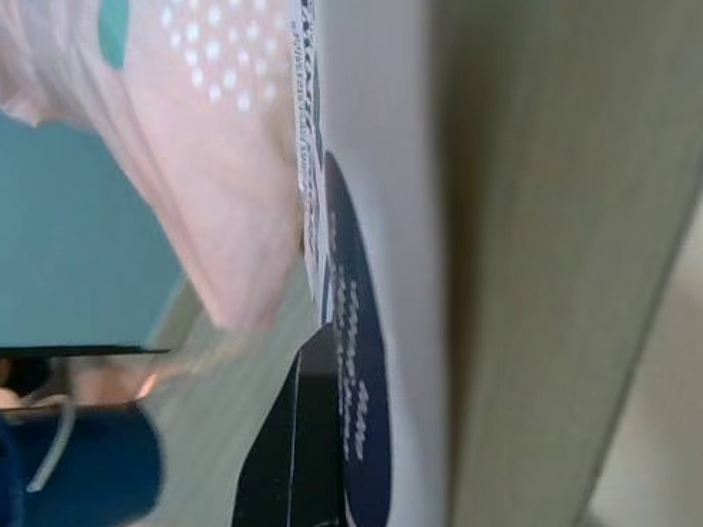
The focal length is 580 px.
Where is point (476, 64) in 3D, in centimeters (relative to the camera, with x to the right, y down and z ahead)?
(0.9, -1.4, 4.1)

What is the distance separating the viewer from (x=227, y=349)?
1.06 metres

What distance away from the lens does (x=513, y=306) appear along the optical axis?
0.04 meters

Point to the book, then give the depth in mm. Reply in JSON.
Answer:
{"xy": [502, 214], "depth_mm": 43}

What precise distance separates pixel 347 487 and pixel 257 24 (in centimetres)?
24.2

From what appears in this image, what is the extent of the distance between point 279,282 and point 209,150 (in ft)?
0.35

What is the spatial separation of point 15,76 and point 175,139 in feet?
0.85

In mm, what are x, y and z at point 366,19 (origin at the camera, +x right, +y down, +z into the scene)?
(1, -24, 55)

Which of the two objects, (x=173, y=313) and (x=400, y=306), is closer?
(x=400, y=306)

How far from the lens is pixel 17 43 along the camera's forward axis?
1.310ft

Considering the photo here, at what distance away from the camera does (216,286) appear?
1.076ft

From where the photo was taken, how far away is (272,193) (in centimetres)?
31.3

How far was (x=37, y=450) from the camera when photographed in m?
0.92

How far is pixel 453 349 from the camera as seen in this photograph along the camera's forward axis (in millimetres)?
47

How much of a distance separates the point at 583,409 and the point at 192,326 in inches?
44.71

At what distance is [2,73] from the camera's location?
44.8 centimetres

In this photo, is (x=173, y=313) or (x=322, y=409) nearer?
(x=322, y=409)

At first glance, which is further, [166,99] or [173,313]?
[173,313]
